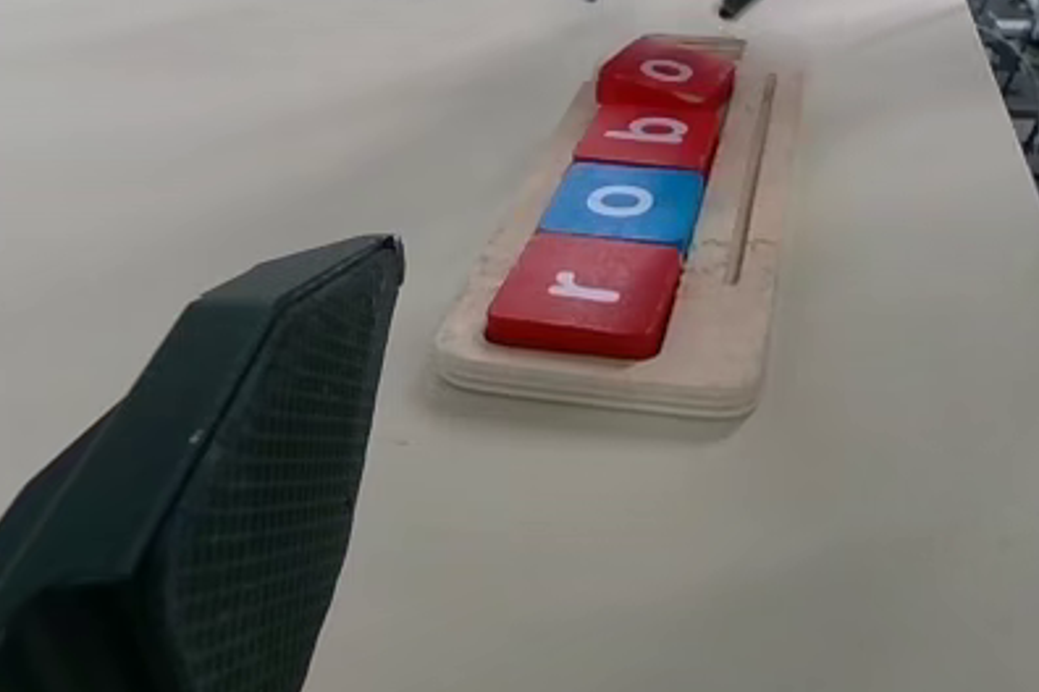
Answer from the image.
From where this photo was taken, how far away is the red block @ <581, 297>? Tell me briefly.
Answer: Depth: 18.6 cm.
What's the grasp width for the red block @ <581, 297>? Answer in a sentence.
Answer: My estimate is 3.2 cm.
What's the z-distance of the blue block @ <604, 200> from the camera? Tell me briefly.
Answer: Around 21.7 cm.
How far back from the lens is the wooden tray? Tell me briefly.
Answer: Approximately 17.6 cm.
